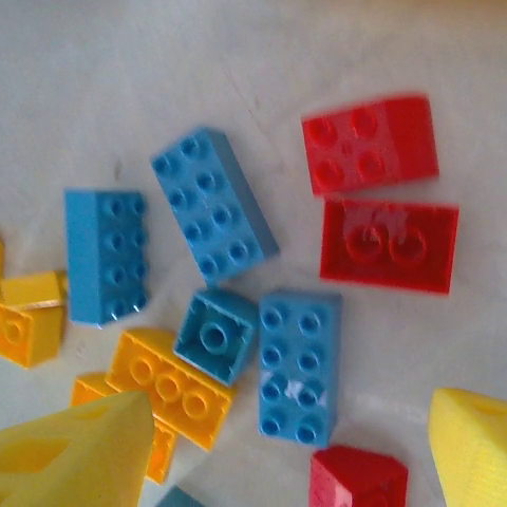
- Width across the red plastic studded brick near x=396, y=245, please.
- From the image, the width of the red plastic studded brick near x=396, y=245 is estimated at 31 millimetres.
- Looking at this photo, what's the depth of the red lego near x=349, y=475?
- The distance from the camera to the red lego near x=349, y=475 is 172 millimetres.
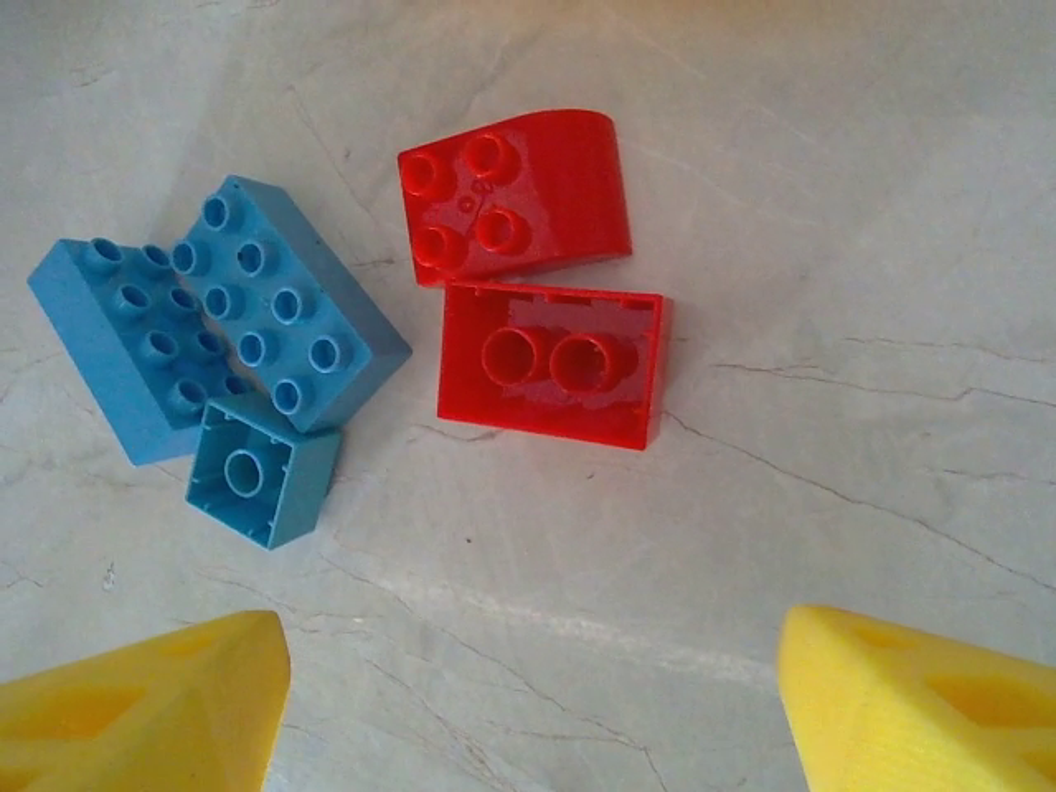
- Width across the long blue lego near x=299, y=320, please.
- From the image, the width of the long blue lego near x=299, y=320 is estimated at 35 millimetres.
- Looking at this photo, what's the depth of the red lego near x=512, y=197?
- The distance from the camera to the red lego near x=512, y=197 is 141 millimetres.
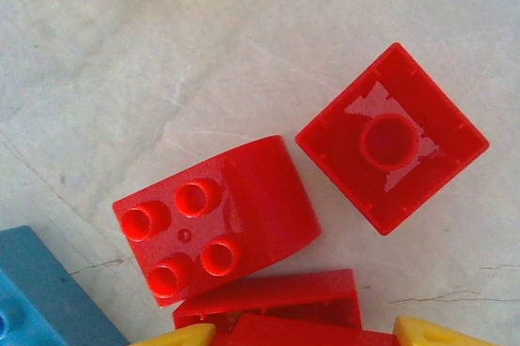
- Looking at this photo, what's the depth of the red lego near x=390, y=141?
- The distance from the camera to the red lego near x=390, y=141 is 85 millimetres.
